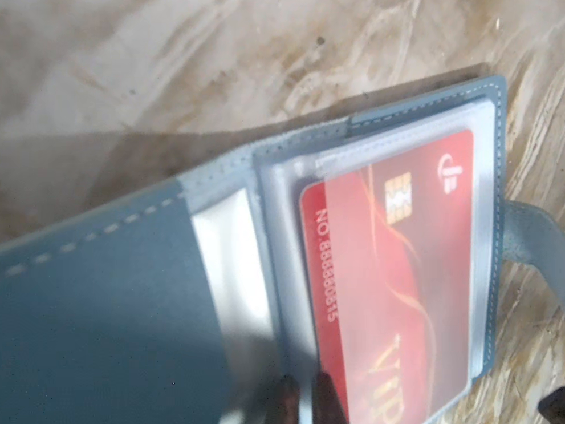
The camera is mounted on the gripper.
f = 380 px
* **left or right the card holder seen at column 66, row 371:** left
